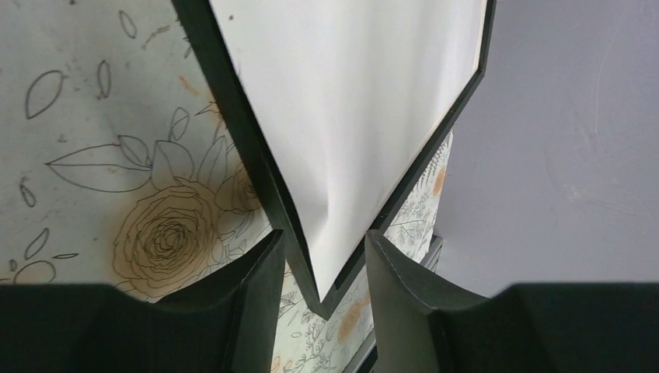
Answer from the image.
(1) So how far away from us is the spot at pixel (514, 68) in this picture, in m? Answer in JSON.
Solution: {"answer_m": 0.412}
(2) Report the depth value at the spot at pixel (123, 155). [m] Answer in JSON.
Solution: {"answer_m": 0.094}
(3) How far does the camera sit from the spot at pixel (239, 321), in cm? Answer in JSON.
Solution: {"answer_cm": 6.9}
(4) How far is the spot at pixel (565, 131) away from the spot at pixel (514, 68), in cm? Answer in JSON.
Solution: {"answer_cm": 10.0}
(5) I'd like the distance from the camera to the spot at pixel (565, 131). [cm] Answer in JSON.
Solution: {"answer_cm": 41.0}
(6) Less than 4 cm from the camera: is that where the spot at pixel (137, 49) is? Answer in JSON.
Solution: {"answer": false}
